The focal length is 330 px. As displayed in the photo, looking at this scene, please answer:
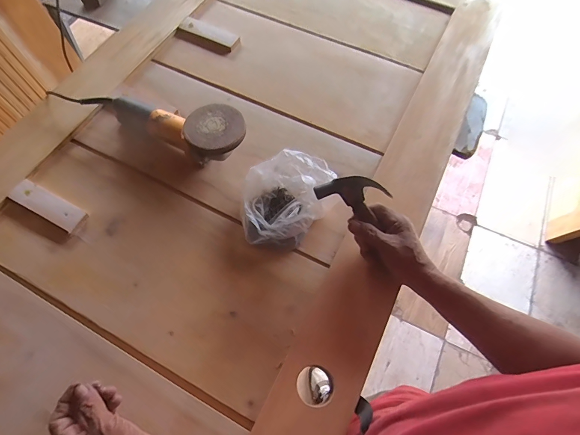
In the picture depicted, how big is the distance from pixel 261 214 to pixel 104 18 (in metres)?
0.717

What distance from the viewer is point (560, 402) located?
0.267 m

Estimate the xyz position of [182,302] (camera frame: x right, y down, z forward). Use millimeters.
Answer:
(-175, 137, 521)

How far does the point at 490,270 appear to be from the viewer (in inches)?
60.09

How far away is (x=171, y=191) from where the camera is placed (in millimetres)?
607

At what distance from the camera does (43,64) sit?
3.923 ft

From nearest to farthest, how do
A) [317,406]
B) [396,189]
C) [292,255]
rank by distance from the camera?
[317,406], [292,255], [396,189]

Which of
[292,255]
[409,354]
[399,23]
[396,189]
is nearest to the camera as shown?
[292,255]

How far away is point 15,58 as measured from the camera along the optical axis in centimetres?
111.8

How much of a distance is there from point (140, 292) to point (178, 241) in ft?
0.339

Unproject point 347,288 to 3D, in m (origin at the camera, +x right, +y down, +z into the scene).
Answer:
(0.090, 0.112, 0.526)

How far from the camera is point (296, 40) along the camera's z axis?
808mm

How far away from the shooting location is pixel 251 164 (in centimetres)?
65.4

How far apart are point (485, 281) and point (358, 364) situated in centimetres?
126.4

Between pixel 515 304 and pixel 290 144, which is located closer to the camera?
pixel 290 144

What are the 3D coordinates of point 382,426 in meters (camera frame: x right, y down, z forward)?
(0.111, 0.254, 0.404)

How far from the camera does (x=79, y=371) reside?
0.470m

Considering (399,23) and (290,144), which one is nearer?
(290,144)

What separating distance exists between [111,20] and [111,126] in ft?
1.225

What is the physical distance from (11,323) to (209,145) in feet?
1.381

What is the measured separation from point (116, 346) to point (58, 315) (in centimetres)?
11.3

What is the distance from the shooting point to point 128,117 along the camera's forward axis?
0.634m

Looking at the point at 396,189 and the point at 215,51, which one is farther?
the point at 215,51
